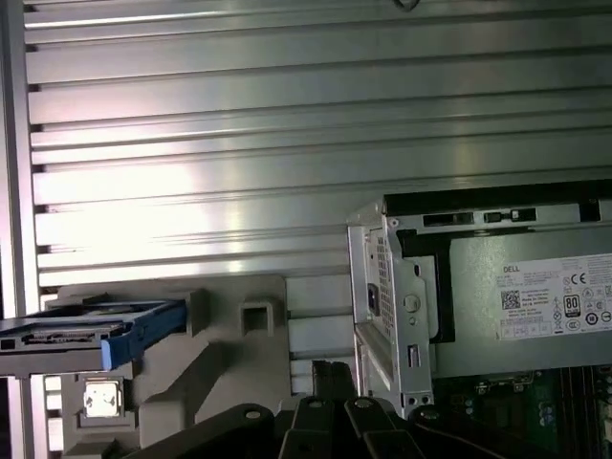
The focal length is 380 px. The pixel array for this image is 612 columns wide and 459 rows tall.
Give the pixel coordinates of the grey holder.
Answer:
[239, 336]

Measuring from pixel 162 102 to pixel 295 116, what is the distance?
5.14 inches

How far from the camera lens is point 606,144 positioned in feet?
1.207

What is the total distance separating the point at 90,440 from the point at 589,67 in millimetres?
598

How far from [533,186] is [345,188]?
18.7cm

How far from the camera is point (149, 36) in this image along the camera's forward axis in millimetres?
366

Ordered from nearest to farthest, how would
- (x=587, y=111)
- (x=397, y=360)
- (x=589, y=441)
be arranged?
(x=397, y=360) < (x=589, y=441) < (x=587, y=111)

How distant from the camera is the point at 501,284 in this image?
0.207 m

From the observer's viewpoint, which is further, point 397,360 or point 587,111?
point 587,111

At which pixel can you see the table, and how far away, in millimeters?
(287, 143), 365 millimeters

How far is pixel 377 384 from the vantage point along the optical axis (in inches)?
10.43

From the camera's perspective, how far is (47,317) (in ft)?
0.855

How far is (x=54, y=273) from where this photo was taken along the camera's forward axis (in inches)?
14.28

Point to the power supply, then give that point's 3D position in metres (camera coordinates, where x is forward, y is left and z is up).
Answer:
(535, 296), at (0.207, -0.127, -0.035)

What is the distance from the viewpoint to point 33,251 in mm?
363

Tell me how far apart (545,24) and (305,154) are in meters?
0.269

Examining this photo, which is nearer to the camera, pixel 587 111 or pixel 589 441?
pixel 589 441

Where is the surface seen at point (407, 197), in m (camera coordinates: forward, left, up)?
(0.196, -0.053, 0.019)

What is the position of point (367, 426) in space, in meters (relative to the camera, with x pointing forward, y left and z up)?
(0.100, -0.016, -0.051)

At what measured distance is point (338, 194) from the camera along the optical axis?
36.5cm
